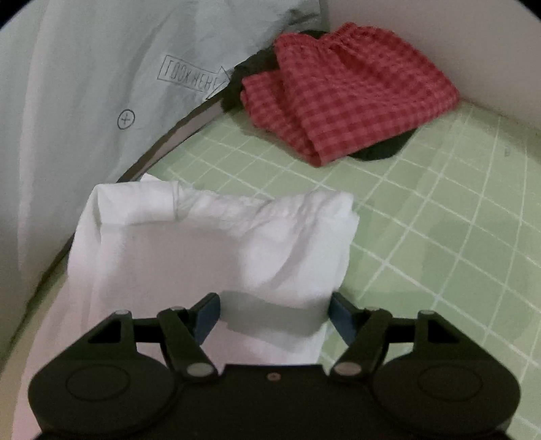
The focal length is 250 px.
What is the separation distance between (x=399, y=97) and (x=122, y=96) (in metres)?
0.333

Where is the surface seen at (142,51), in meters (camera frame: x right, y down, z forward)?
(-0.167, -0.227, 0.226)

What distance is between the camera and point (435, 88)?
0.770 ft

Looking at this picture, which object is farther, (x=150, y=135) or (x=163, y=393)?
(x=150, y=135)

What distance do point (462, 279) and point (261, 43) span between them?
409 mm

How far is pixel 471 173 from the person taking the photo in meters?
0.194

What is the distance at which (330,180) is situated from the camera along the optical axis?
232 mm

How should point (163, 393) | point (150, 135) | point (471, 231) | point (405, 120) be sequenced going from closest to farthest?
1. point (163, 393)
2. point (471, 231)
3. point (405, 120)
4. point (150, 135)

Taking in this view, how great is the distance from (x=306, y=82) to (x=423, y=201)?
162 millimetres

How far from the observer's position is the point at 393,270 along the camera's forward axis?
0.544ft

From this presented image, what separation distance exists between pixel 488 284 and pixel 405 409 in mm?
164

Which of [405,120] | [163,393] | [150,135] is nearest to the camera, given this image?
[163,393]

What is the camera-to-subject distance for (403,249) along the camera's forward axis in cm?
17.3

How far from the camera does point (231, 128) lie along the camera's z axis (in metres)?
0.336

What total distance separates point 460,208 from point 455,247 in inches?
1.67

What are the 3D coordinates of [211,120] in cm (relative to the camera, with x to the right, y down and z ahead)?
(-10.3, -17.8, 37.0)

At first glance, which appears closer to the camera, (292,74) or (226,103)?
(292,74)

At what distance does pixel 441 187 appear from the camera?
0.641ft

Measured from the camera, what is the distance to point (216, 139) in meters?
0.330

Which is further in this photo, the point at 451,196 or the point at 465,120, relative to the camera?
the point at 465,120

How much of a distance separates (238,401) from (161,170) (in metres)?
0.341

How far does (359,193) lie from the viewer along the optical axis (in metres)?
0.215

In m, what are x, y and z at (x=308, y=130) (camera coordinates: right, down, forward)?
(0.031, -0.095, 0.224)
